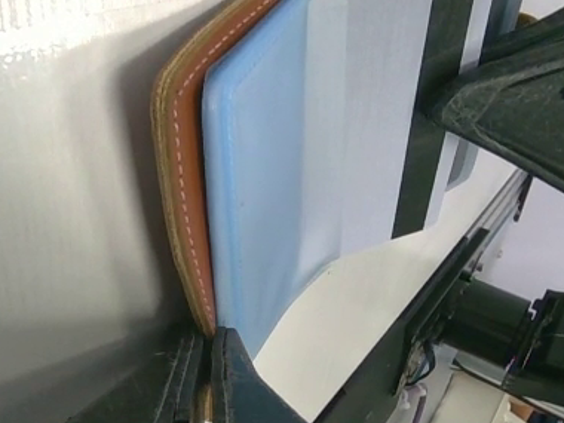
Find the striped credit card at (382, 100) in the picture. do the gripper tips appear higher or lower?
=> lower
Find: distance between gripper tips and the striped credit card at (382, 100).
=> 3.1 in
